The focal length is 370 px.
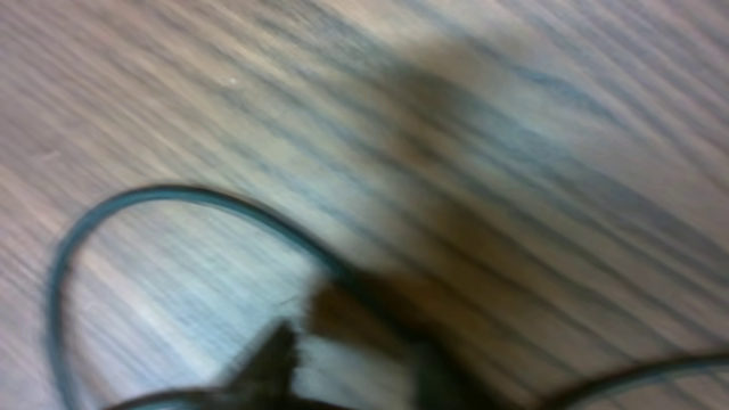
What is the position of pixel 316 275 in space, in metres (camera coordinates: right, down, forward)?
(-0.012, 0.020, 0.102)

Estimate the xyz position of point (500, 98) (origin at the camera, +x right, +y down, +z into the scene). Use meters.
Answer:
(0.034, -0.025, 0.089)

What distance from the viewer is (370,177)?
96 millimetres

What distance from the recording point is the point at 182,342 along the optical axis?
111 millimetres

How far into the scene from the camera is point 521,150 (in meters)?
0.090

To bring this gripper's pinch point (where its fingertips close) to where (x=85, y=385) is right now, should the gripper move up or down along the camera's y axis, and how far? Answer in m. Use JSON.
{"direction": "down", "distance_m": 0.024}

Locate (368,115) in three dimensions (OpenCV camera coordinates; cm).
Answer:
(0.2, -2.2, 9.4)

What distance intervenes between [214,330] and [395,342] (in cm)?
5.4

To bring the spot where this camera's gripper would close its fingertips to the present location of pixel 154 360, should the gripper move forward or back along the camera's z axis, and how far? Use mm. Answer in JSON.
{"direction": "forward", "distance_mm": 19}

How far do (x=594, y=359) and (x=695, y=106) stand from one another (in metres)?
0.066

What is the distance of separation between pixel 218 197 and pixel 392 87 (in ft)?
0.183

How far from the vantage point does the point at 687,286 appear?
9.0cm

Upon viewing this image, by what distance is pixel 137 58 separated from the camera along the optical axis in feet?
0.327

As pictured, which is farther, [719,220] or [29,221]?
[29,221]

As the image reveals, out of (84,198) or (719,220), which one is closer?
(719,220)

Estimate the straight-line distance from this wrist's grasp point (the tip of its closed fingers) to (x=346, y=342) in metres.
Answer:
0.011

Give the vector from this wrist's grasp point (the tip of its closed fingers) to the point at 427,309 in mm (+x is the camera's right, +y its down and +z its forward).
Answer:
(18, -6, 5)

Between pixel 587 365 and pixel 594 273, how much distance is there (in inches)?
0.98

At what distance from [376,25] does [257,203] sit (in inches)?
2.18

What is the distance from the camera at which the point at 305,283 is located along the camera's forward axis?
10.3 cm

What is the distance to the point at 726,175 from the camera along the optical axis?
85 millimetres

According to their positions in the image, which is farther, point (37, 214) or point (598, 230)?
point (37, 214)

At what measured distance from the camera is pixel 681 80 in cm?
8.4

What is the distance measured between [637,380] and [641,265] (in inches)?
1.22

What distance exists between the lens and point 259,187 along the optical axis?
101mm
